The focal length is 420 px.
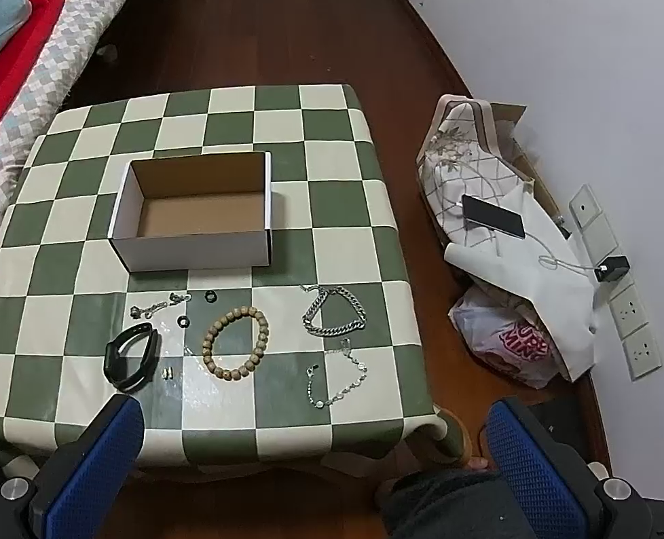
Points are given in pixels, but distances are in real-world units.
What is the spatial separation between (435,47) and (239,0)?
1032mm

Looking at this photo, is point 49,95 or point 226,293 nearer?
point 226,293

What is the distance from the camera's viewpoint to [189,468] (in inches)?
16.26

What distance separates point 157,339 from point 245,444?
0.495 feet

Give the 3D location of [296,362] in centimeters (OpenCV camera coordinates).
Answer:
(-3.7, 9.8, 43.5)

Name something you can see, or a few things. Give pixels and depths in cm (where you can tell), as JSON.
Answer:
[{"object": "silver chain bracelet", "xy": [335, 311]}, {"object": "open empty cardboard box", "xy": [197, 211], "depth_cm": 52.2}, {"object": "black band", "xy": [131, 357]}, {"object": "thin chain", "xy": [338, 379]}, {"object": "green-and-white checkered table", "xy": [60, 294], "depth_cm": 44.3}, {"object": "wooden bead bracelet", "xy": [236, 342]}]

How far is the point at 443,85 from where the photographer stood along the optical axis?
4.932 ft

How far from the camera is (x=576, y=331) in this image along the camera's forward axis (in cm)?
71.1

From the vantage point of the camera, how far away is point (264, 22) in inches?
65.32

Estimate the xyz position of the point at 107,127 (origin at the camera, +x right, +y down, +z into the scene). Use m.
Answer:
(-0.372, -0.240, 0.600)

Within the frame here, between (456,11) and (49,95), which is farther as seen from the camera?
(456,11)

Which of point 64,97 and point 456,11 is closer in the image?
point 64,97

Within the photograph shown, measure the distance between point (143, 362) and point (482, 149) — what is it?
3.049 ft

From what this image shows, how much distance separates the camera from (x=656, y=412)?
0.614 meters

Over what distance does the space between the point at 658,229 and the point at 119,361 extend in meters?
0.906

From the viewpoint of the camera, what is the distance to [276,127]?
24.33 inches

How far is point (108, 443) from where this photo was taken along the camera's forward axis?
0.268 ft

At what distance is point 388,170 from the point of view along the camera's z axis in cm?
121.3
